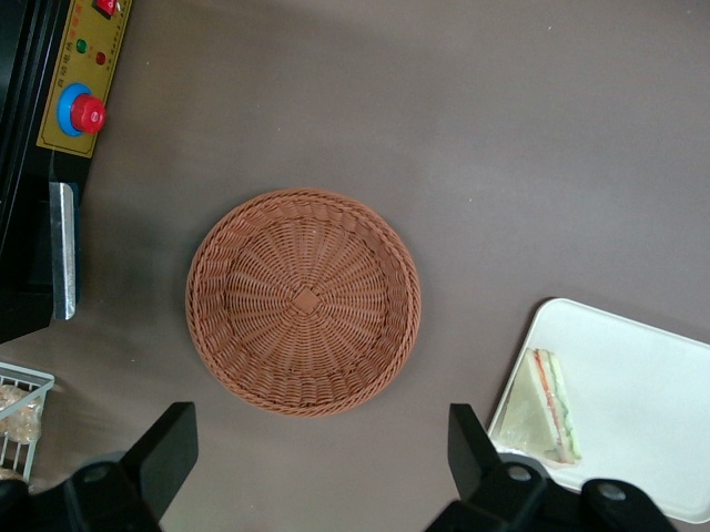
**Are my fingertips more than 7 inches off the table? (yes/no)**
yes

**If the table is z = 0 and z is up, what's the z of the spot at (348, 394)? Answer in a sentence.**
Its height is 2.0 inches.

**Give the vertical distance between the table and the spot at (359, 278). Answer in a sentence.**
Its height is 0.7 inches.

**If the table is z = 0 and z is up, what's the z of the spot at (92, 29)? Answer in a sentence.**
It's 3.1 inches up.

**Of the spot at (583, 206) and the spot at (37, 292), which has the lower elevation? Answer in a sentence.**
It's the spot at (583, 206).

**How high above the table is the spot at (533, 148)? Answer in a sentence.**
Its height is 0.0 inches.

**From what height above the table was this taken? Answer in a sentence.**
It's 22.8 inches up.

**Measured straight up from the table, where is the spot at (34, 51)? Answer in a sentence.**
Its height is 5.4 inches.

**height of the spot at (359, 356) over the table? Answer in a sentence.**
It's 0.7 inches up.

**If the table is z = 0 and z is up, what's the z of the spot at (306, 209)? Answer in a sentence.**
Its height is 1.1 inches.

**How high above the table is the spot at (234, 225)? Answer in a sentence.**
It's 1.6 inches up.

